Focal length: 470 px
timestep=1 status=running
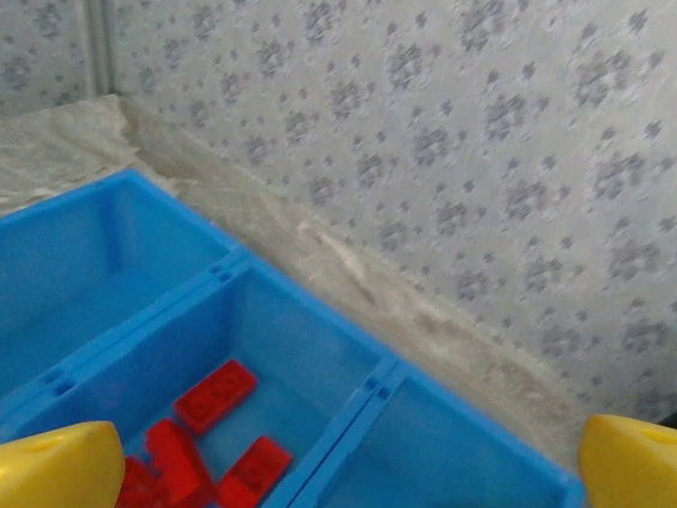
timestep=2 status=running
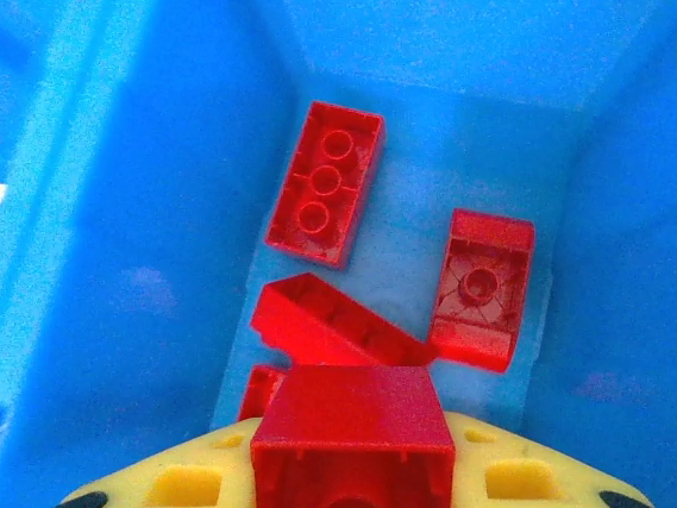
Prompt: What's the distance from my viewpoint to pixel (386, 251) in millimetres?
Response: I'd estimate 201 mm.

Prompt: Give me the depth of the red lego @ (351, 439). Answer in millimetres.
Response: I'd say 64 mm.

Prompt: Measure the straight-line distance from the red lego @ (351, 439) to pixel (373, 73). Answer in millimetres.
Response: roughly 179 mm

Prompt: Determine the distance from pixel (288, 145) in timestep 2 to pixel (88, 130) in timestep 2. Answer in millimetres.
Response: My estimate is 114 mm.

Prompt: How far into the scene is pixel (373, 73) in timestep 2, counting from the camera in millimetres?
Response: About 208 mm.

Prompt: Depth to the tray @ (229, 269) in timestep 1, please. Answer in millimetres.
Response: About 378 mm.

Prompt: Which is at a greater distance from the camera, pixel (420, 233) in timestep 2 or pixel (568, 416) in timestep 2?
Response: Pixel (420, 233) in timestep 2, it's more distant.

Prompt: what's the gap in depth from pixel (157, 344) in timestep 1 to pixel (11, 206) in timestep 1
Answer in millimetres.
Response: Pixel (11, 206) in timestep 1 is 193 mm farther back.

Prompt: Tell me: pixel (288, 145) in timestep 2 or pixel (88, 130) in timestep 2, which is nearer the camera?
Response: Pixel (88, 130) in timestep 2 sits closer.

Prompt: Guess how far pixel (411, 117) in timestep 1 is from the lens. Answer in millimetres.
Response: About 508 mm.

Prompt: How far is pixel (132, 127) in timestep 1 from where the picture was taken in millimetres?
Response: It's roughly 690 mm from the lens.

